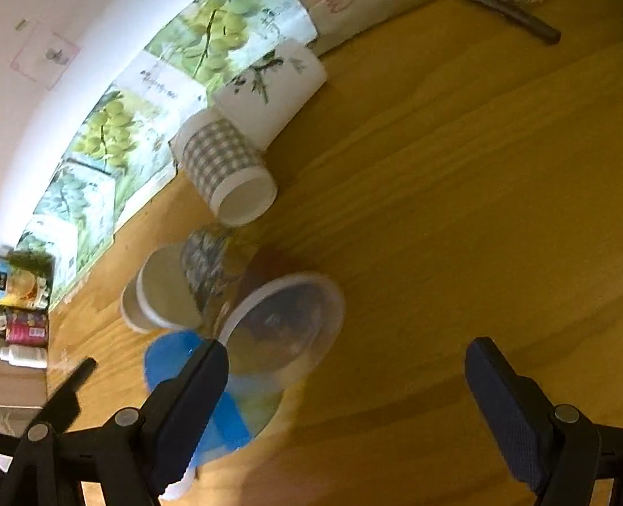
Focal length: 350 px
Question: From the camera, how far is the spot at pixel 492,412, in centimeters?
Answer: 8.4 centimeters

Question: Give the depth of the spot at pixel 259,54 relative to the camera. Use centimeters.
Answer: 36.3 centimeters

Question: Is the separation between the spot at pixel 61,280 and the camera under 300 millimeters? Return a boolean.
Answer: false

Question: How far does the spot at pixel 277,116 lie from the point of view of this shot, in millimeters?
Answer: 272 millimeters

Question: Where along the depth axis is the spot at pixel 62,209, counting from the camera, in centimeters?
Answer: 49.7 centimeters

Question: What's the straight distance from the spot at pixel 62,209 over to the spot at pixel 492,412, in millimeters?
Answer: 648 millimeters

